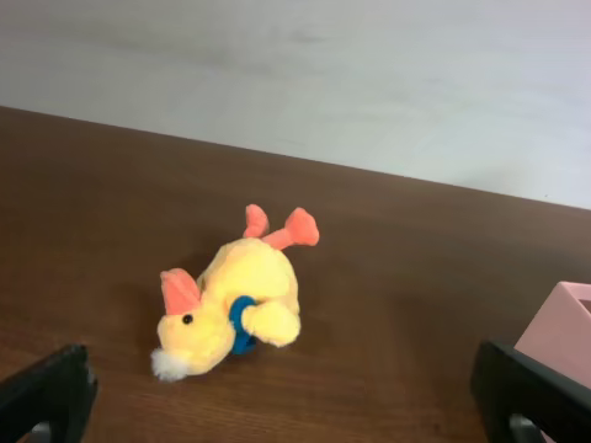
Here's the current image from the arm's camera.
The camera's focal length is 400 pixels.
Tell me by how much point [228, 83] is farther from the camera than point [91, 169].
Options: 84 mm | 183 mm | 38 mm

84 mm

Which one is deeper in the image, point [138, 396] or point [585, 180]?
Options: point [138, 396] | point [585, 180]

point [585, 180]

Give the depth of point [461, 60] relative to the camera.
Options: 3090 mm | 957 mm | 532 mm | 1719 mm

532 mm

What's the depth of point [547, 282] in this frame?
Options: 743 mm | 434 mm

434 mm

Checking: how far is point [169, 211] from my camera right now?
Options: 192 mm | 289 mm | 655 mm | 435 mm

435 mm

